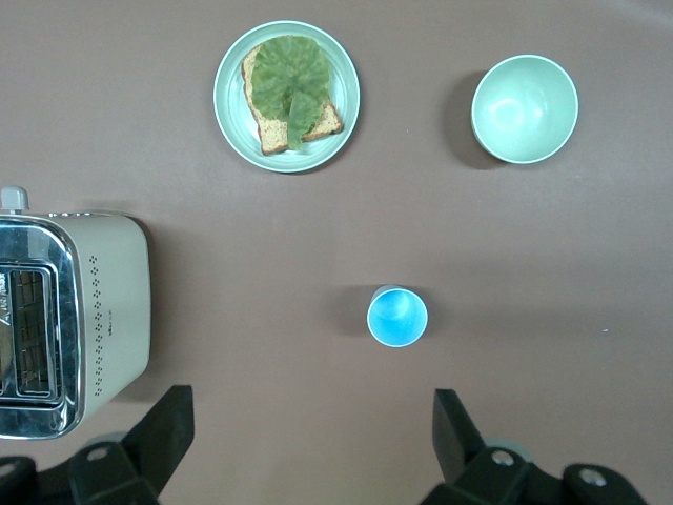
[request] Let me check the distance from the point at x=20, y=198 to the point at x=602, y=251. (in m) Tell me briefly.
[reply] The distance is about 0.766 meters.
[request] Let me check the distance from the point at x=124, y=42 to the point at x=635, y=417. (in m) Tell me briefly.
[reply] The distance is about 0.937 meters.
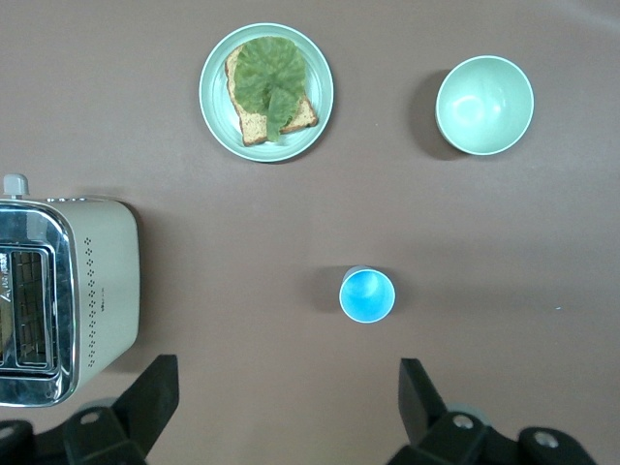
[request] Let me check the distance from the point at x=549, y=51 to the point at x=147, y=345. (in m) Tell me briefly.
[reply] The distance is about 0.787 meters.
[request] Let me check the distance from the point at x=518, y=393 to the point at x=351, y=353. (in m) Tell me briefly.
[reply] The distance is about 0.291 meters.
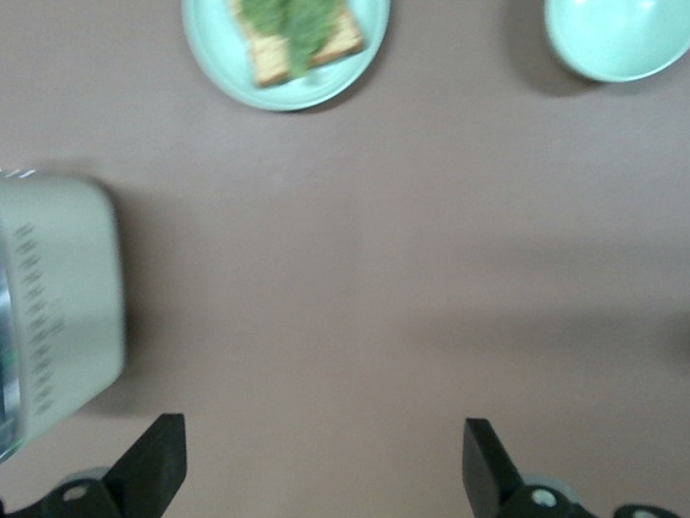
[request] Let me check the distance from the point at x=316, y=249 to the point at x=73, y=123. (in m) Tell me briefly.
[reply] The distance is about 0.305 meters.
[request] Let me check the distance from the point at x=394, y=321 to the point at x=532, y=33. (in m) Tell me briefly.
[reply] The distance is about 0.329 meters.
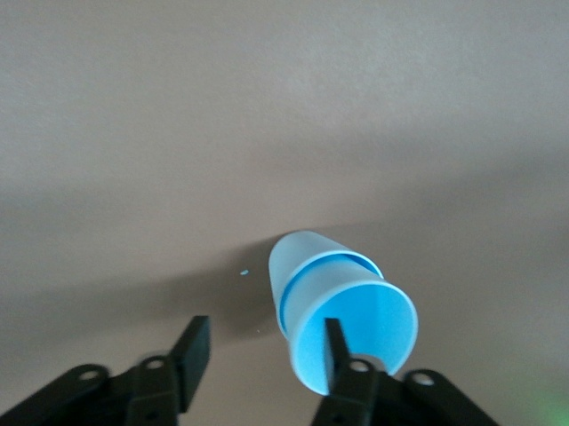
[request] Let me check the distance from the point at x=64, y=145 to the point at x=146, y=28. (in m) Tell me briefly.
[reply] The distance is about 0.099 meters.
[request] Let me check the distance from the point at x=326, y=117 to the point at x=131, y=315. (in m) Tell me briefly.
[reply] The distance is about 0.226 meters.
